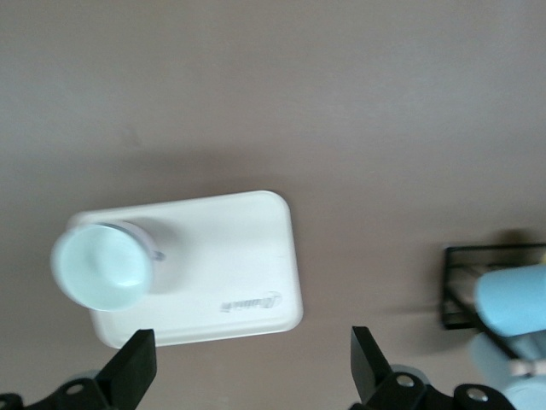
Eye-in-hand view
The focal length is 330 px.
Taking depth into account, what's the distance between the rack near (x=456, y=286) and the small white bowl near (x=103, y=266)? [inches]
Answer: 20.5 inches
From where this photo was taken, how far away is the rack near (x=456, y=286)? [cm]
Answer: 49.5 centimetres
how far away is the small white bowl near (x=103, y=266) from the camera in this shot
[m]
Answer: 0.469 metres
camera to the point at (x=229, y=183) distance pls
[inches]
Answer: 18.0 inches
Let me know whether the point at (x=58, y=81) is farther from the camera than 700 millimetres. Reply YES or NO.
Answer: NO
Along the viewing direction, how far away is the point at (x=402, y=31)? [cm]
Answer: 41.0 centimetres
